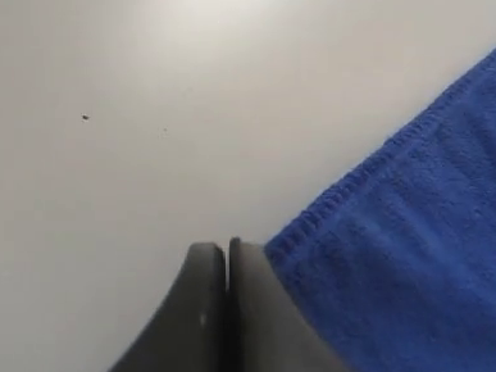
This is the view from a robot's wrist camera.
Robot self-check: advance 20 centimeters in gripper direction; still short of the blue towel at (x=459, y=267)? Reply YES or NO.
NO
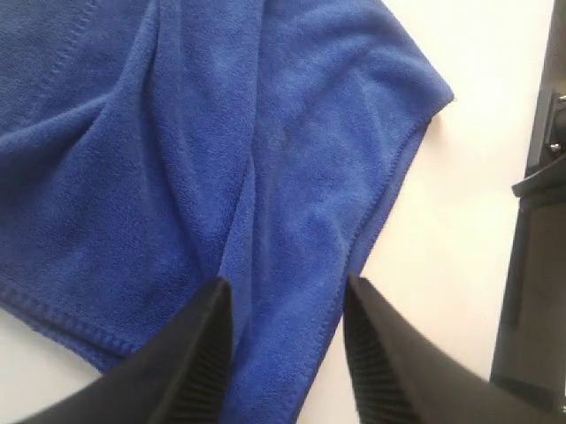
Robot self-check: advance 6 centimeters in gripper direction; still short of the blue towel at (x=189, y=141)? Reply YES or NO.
YES
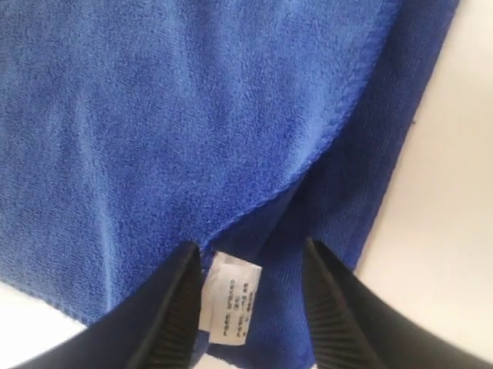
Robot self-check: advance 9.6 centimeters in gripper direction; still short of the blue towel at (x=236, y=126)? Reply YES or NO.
NO
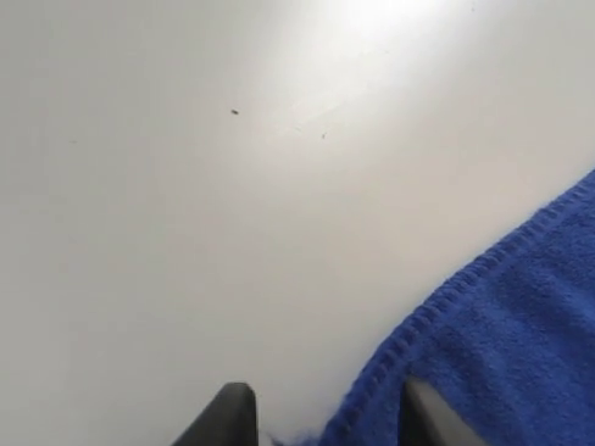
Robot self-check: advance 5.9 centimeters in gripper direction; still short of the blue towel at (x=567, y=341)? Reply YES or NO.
NO
